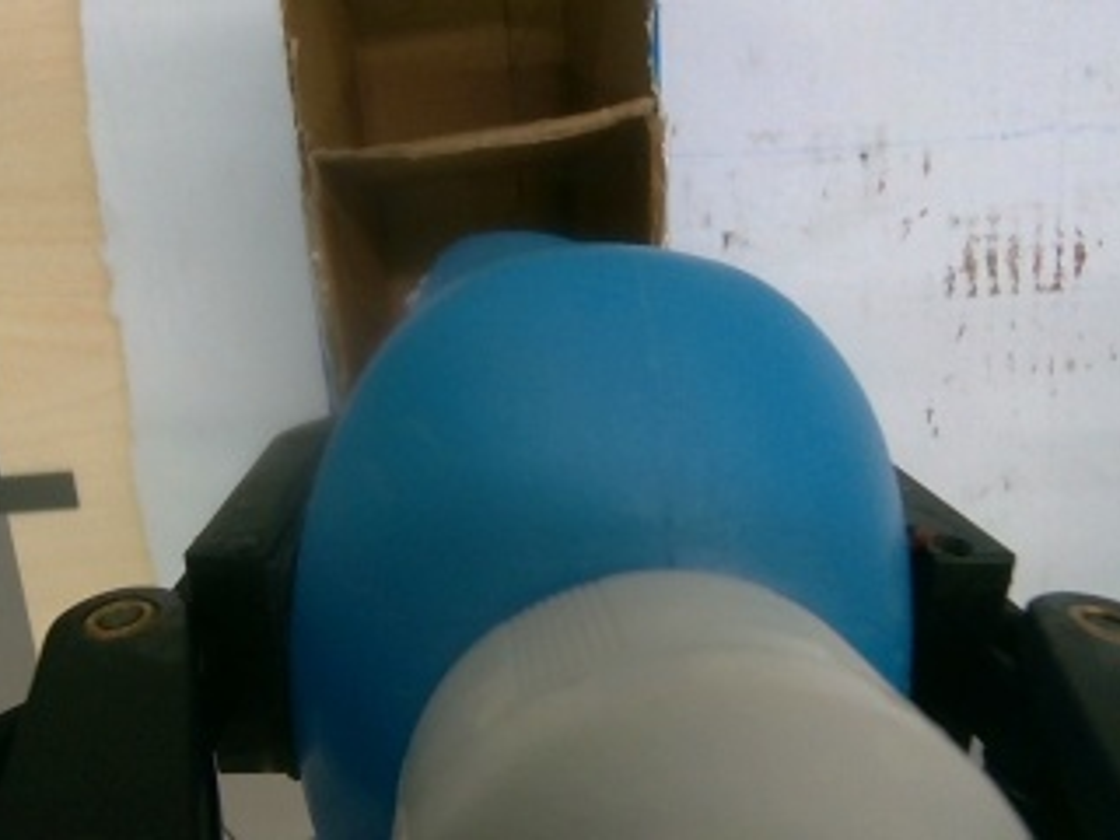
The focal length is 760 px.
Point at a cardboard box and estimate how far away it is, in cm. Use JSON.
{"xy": [456, 145], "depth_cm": 20.9}
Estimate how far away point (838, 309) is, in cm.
38.3
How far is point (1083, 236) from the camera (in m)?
0.377
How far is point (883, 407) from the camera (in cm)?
39.4
